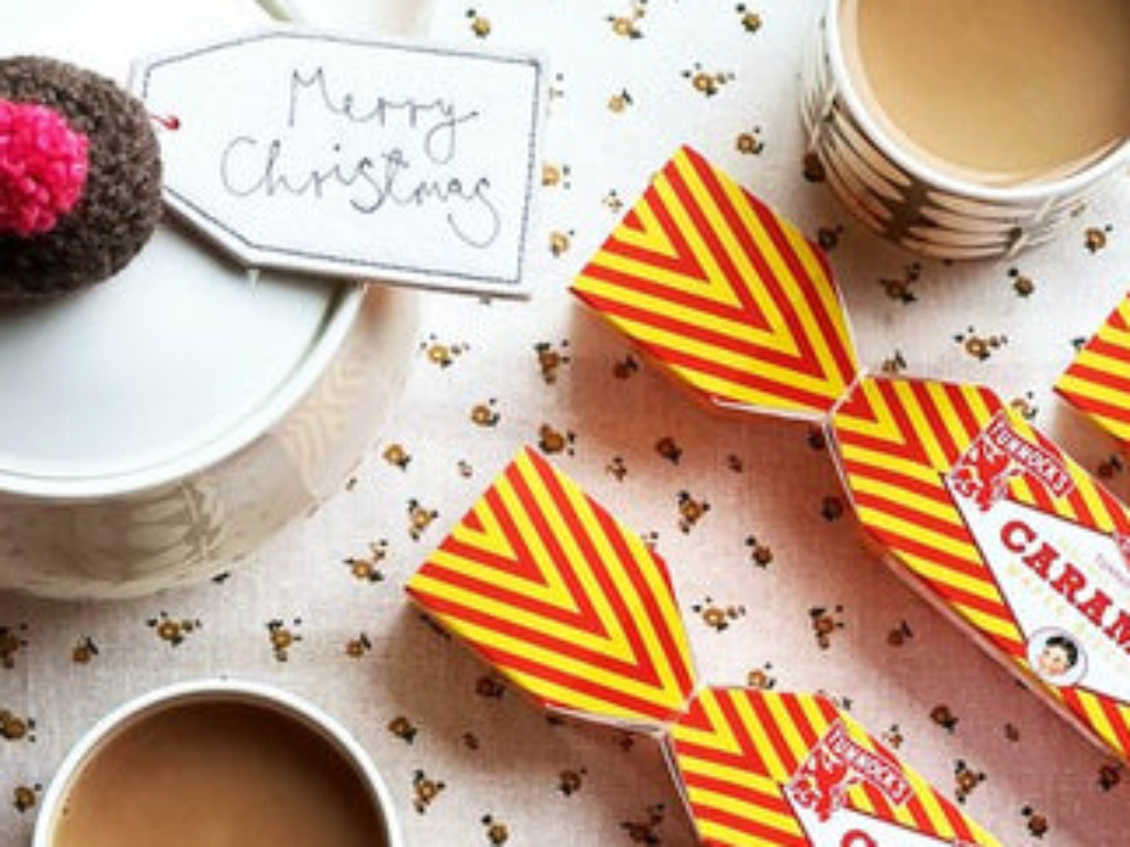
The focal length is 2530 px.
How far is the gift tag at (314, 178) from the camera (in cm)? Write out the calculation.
Opposite edges: (135, 90), (540, 140)
Physical size: about 11.8 cm
Size in the image = sqrt((540 - 135)^2 + (140 - 90)^2) = 408 px
Distance from the camera = focal length * physical size / size in the image = 2530 * 11.8 / 408 = 73.2 cm
